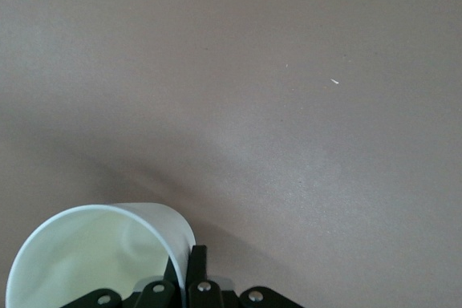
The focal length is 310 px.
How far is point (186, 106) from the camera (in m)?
0.25
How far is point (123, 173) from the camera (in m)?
0.24
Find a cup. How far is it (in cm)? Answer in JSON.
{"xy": [91, 247], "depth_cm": 18.2}
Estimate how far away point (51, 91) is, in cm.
25.1
